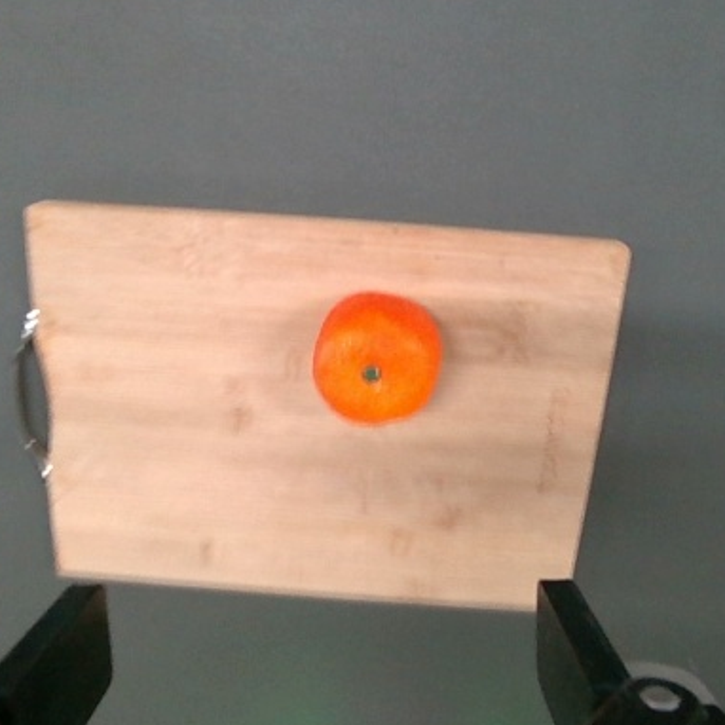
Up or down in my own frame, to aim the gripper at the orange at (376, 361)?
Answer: up
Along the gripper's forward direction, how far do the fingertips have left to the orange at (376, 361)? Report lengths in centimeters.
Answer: approximately 20.4 centimeters
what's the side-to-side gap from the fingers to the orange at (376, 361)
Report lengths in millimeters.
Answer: right: 12 millimeters
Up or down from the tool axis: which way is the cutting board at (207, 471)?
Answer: down
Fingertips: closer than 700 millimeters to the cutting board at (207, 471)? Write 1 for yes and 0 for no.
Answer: 1
